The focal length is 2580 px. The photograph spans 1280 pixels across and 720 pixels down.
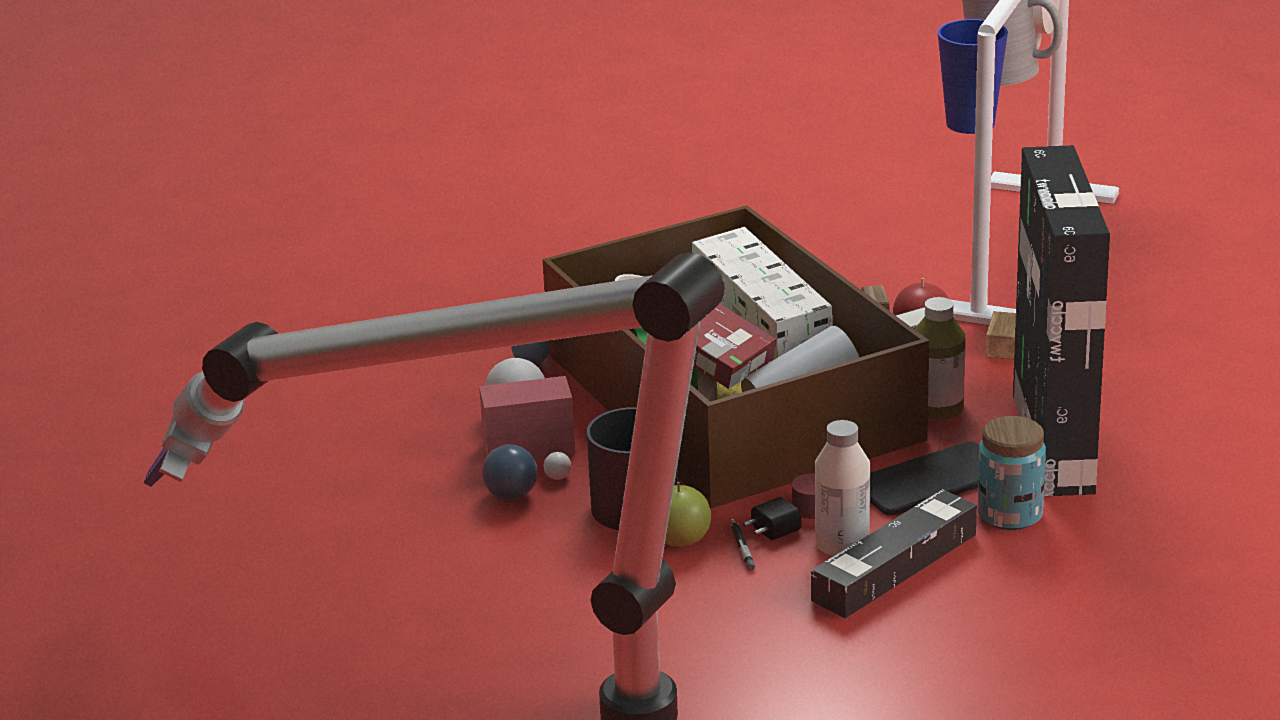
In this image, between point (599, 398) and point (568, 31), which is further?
point (568, 31)

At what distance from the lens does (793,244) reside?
9.385 ft

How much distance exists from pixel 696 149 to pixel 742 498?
86.6 centimetres

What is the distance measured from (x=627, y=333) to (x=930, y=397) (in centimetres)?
33.2

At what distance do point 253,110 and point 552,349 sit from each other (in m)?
0.857

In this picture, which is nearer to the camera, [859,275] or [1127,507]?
[1127,507]

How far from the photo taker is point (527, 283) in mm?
3066

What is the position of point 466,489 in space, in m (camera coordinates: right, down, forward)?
(-0.179, 0.134, 2.663)

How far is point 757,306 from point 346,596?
0.559 meters

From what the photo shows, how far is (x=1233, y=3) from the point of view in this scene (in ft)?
12.349

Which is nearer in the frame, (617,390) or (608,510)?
(608,510)

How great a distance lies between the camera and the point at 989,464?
8.288ft

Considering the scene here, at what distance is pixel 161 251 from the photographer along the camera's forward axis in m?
3.179

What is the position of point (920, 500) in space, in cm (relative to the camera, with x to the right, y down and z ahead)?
(28.2, 14.1, 259.6)

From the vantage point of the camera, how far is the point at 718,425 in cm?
257.1

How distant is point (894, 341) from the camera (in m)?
2.709

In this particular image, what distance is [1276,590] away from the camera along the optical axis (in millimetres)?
2447

